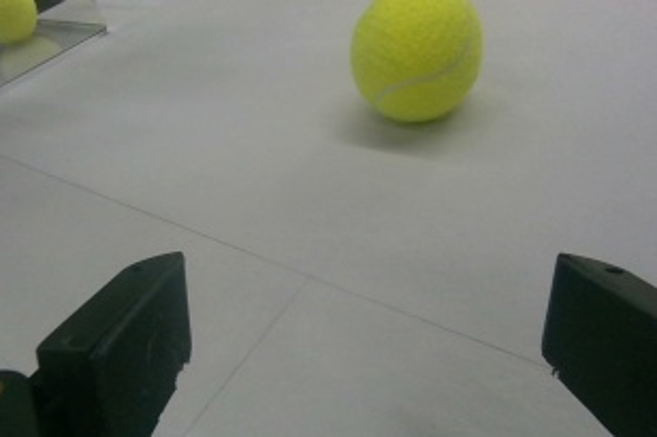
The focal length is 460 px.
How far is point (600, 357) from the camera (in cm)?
8.4
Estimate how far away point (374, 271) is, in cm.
18.7
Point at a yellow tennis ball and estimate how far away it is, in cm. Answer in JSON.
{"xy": [417, 39], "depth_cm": 20.7}
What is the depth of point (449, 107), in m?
0.231
